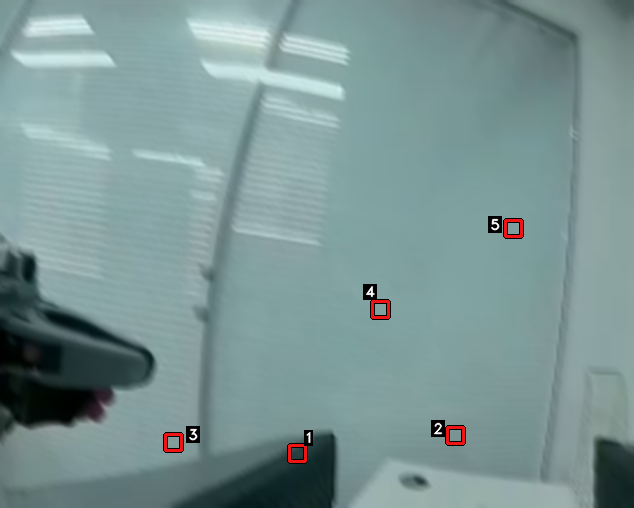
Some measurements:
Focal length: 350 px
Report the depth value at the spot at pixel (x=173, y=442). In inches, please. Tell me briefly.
Around 38.2 in.
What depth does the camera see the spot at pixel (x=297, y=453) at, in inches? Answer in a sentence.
I'd estimate 2.6 in.
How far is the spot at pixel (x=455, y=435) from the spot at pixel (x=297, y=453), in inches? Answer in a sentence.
I'd say 43.7 in.
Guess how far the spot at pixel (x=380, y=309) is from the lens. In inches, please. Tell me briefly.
Approximately 39.5 in.
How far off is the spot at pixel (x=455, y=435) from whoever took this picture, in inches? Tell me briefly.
37.4 in from the camera.
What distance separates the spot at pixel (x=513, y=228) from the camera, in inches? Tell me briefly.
Estimated at 40.1 in.
